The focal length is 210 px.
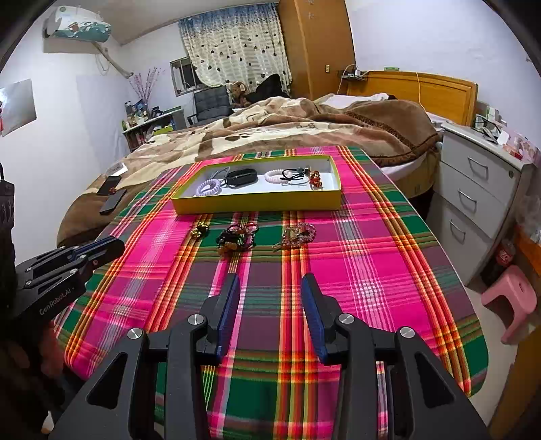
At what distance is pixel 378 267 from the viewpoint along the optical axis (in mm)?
202

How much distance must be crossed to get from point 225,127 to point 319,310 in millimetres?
1421

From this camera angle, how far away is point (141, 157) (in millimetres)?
961

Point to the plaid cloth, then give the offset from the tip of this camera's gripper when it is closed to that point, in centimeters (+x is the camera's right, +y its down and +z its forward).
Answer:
(365, 244), offset (11.6, -1.6, 10.4)

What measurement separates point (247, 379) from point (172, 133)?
6.392 ft

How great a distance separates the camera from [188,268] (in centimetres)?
24.3

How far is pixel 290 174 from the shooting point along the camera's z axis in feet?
1.280

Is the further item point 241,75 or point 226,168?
point 241,75

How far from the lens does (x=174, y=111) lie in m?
2.083

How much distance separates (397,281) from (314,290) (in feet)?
0.461

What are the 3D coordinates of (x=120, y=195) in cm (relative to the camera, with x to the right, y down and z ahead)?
(-58.5, -12.5, 66.0)

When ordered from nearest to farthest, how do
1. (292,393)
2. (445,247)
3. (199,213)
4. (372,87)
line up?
1. (292,393)
2. (199,213)
3. (445,247)
4. (372,87)

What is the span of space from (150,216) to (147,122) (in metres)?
2.398

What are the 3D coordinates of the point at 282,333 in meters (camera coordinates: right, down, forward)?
(0.011, 0.092, 0.164)

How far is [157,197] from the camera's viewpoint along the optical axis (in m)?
0.433

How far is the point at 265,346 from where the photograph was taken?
15.5 centimetres

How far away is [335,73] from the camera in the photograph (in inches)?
63.78

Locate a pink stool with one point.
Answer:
(514, 298)

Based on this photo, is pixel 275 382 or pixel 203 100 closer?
pixel 275 382

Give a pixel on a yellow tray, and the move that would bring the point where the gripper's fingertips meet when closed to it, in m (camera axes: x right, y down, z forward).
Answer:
(256,202), offset (-0.020, -0.073, 0.179)
